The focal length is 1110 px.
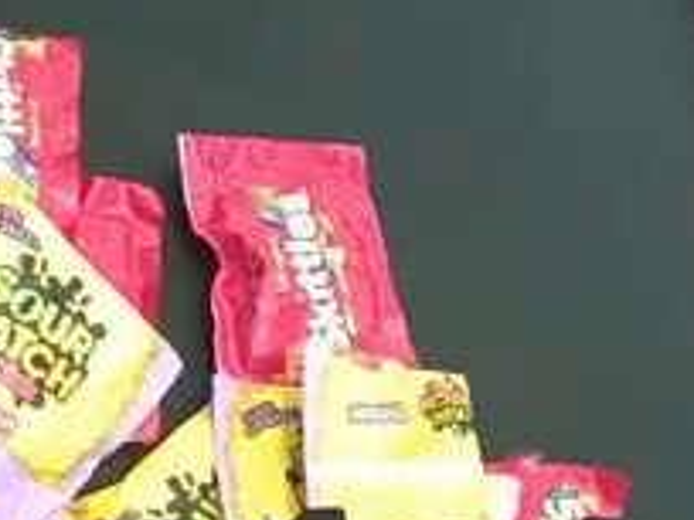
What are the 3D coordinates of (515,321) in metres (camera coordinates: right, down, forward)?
(0.061, 0.023, 0.400)

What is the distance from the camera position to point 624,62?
1.600 ft

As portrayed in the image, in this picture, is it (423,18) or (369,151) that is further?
(423,18)

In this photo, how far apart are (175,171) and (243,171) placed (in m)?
0.022

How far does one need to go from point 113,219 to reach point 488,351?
0.138 meters

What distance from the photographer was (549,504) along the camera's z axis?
1.179ft

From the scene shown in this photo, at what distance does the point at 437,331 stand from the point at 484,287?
1.18 inches

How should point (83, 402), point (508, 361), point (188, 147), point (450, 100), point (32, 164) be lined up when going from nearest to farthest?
point (83, 402), point (32, 164), point (188, 147), point (508, 361), point (450, 100)

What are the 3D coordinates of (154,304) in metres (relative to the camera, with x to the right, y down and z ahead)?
(-0.058, 0.014, 0.336)

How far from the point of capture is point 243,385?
1.090ft

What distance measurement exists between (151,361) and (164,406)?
0.016 metres

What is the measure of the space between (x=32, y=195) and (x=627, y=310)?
0.747ft

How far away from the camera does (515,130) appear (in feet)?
1.446

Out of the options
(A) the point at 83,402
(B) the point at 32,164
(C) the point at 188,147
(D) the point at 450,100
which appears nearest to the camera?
(A) the point at 83,402

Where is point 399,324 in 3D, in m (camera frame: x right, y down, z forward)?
(0.018, 0.022, 0.372)

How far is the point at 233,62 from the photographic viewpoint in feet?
1.287

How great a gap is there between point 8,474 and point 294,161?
147mm

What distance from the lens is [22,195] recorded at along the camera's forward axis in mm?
305

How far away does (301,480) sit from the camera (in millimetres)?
321

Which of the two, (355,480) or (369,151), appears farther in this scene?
(369,151)

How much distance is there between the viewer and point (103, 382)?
12.01 inches

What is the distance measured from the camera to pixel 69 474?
0.972 feet

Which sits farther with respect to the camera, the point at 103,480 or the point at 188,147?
the point at 188,147
